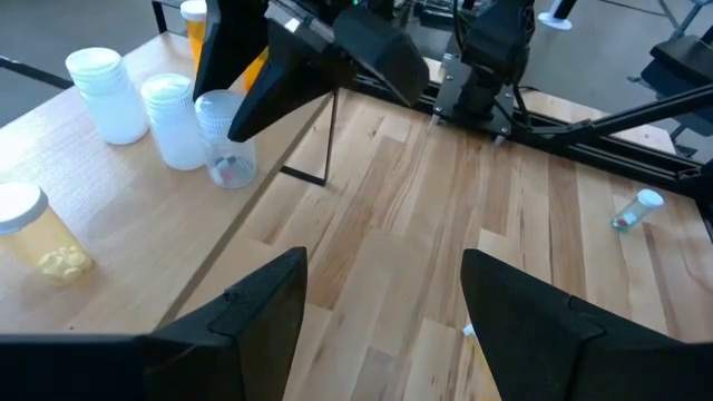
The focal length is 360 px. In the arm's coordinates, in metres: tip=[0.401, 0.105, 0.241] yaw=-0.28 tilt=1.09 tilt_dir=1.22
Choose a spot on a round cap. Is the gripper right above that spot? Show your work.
Round cap: pixel (23, 196)
Going straight down, the gripper lands: below the picture
Gap right in the picture ~ -0.158 m
Gap up in the picture ~ 0.052 m
Picture right, in the arm's axes = (cos(yaw), sin(yaw)) = (cos(-0.28), sin(-0.28)) = (0.961, -0.276)
Picture up, in the arm's axes = (-sin(yaw), cos(yaw)) = (0.276, 0.961)
Move = gap right * picture right + gap up * picture up = -0.158 * (0.961, -0.276) + 0.052 * (0.276, 0.961) = (-0.137, 0.094) m
Goal = tip + move = (0.401, 0.105) + (-0.137, 0.094) = (0.264, 0.199) m
Distance to move = sqrt((-0.137)**2 + 0.094**2) = 0.166 m
Lined up (within 0.02 m)? 0.166 >= 0.02, so no
